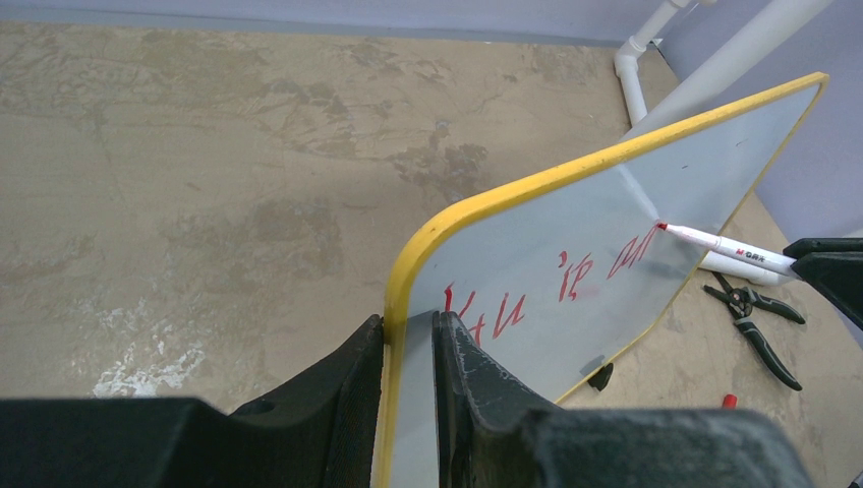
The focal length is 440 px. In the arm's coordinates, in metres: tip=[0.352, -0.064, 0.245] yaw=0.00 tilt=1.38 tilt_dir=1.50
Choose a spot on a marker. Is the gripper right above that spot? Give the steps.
Marker: pixel (750, 254)
Where the gripper would land: (414, 319)
Gap right in the picture ≈ 0.197 m
Gap up in the picture ≈ 0.064 m
Picture right, in the arm's axes = (cos(yaw), sin(yaw)) = (cos(0.00), sin(0.00)) = (1.000, 0.000)
Picture up, in the arm's axes = (-sin(yaw), cos(yaw)) = (0.000, 1.000)
Move = gap right × picture right + gap up × picture up = 0.197 × (1.000, 0.000) + 0.064 × (0.000, 1.000) = (0.197, 0.064) m
Target = tip + move = (0.352, -0.064) + (0.197, 0.064) = (0.549, 0.000) m
Distance to move = √(0.197² + 0.064²) = 0.207 m
Lined up (within 0.02 m)? 0.207 ≥ 0.02, so no
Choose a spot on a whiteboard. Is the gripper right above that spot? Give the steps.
Whiteboard: pixel (543, 258)
Where the gripper would land: (414, 319)
Gap right in the picture ≈ 0.052 m
Gap up in the picture ≈ 0.030 m
Picture right, in the arm's axes = (cos(yaw), sin(yaw)) = (cos(0.00), sin(0.00)) = (1.000, 0.000)
Picture up, in the arm's axes = (-sin(yaw), cos(yaw)) = (0.000, 1.000)
Move = gap right × picture right + gap up × picture up = 0.052 × (1.000, 0.000) + 0.030 × (0.000, 1.000) = (0.052, 0.030) m
Target = tip + move = (0.352, -0.064) + (0.052, 0.030) = (0.404, -0.034) m
Distance to move = √(0.052² + 0.030²) = 0.060 m
Lined up (within 0.02 m)? 0.060 ≥ 0.02, so no
